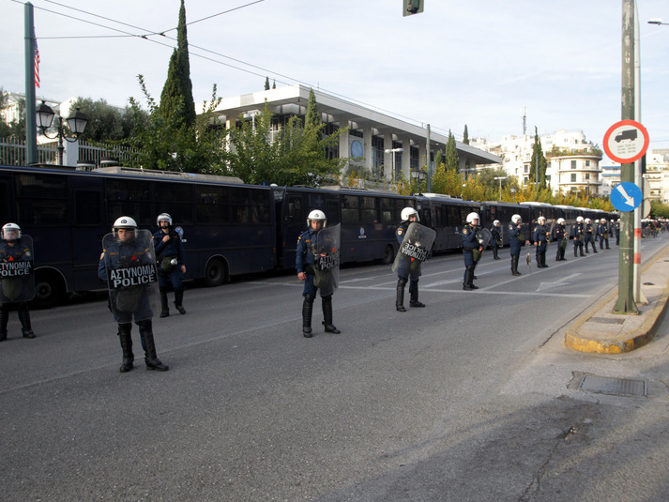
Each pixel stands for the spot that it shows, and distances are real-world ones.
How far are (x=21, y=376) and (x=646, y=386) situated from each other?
20.9ft

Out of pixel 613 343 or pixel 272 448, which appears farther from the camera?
pixel 613 343

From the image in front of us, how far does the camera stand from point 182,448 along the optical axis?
13.6 ft

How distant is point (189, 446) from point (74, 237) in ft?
32.7

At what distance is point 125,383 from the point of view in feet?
19.4

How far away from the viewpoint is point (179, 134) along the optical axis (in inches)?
838

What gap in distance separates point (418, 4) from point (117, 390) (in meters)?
8.62

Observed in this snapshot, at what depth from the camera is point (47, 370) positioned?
6.54m

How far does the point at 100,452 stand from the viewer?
4.10 metres

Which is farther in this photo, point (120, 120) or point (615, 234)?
point (615, 234)

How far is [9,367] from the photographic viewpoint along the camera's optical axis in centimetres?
672

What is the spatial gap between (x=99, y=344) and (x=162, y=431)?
3957 mm

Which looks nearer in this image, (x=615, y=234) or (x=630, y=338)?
(x=630, y=338)

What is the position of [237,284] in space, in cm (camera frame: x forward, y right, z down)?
(1644, -271, 95)

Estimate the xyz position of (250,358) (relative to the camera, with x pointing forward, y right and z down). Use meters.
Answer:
(6.82, -0.98, 1.26)

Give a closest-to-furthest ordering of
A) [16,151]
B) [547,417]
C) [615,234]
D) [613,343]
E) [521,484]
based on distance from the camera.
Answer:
1. [521,484]
2. [547,417]
3. [613,343]
4. [16,151]
5. [615,234]

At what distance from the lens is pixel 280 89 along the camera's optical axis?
42387 mm

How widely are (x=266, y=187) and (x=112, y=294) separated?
1201 cm

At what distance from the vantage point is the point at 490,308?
1064cm

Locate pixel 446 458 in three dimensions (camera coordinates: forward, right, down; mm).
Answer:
(3870, 747, 1386)

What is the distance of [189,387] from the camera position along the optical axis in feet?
18.6

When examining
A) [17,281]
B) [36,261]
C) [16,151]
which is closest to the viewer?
[17,281]

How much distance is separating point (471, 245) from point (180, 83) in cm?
2302
